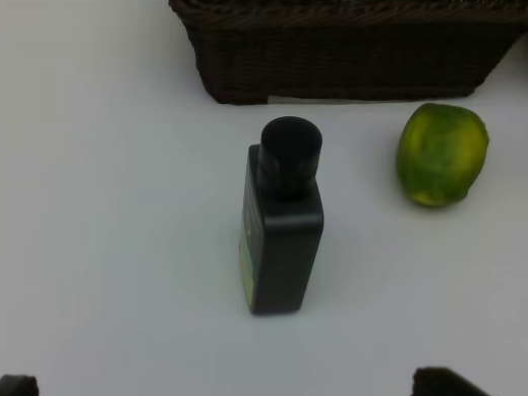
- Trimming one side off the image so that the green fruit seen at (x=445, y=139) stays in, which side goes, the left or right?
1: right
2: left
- 2
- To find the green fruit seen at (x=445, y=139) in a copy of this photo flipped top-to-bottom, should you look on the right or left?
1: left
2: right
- 2
